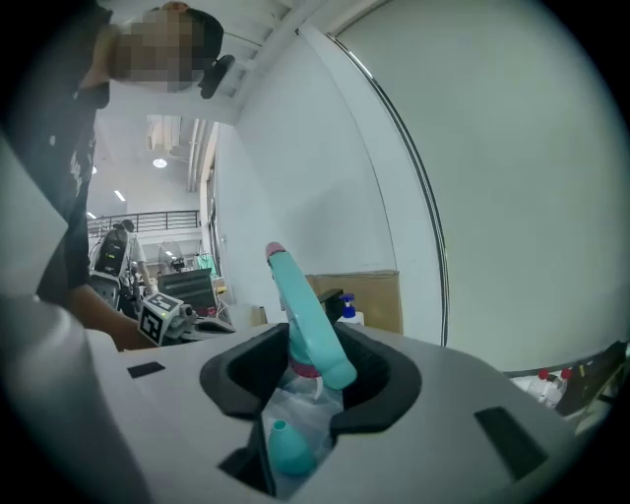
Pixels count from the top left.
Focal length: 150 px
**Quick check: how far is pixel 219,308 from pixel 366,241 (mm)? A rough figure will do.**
1287

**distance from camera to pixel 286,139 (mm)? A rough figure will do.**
668

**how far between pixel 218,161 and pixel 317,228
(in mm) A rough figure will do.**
2611

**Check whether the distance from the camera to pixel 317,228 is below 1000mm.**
Yes

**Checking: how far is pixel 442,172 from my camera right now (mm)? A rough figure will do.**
266

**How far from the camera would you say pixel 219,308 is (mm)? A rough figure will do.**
1098

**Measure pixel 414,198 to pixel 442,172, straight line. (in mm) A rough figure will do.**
101

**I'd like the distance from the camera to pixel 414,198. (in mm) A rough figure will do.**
302

